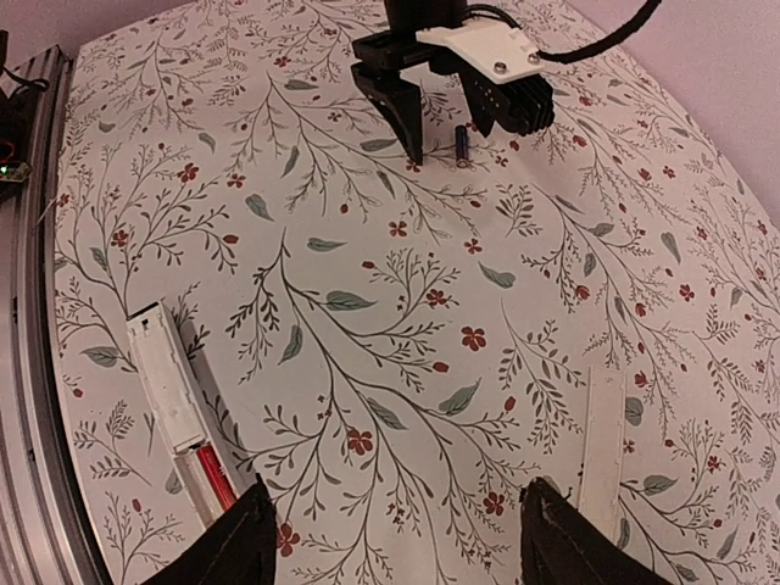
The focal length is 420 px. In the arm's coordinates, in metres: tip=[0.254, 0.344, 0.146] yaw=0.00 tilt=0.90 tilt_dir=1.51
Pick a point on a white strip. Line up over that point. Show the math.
White strip: pixel (602, 468)
Spot straight below the gripper: (379, 489)
Offset right in the picture ~ 0.143 m
Offset up in the picture ~ 0.000 m
Picture right, in the arm's axes = (cos(yaw), sin(yaw)) = (cos(0.00), sin(0.00)) = (1.000, 0.000)
Picture up, in the arm's axes = (-sin(yaw), cos(yaw)) = (0.000, 1.000)
Move = offset right * picture right + offset up * picture up = 0.143 * (1.000, 0.000) + 0.000 * (0.000, 1.000) = (0.143, 0.000) m
New position = tip + move = (0.254, 0.344) + (0.143, 0.000) = (0.397, 0.344) m
Length of the move = sqrt(0.143**2 + 0.000**2) = 0.143 m
Lined up before moving (within 0.02 m)? 0.143 >= 0.02, so no
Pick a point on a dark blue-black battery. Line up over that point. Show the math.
Dark blue-black battery: pixel (461, 134)
Spot straight below the gripper: (379, 489)
Offset right in the picture ~ 0.068 m
Offset up in the picture ~ 0.264 m
Picture right, in the arm's axes = (cos(yaw), sin(yaw)) = (cos(0.00), sin(0.00)) = (1.000, 0.000)
Picture up, in the arm's axes = (-sin(yaw), cos(yaw)) = (0.000, 1.000)
Move = offset right * picture right + offset up * picture up = 0.068 * (1.000, 0.000) + 0.264 * (0.000, 1.000) = (0.068, 0.264) m
New position = tip + move = (0.254, 0.344) + (0.068, 0.264) = (0.322, 0.608) m
Length of the move = sqrt(0.068**2 + 0.264**2) = 0.273 m
Lined up before moving (within 0.02 m)? 0.273 >= 0.02, so no
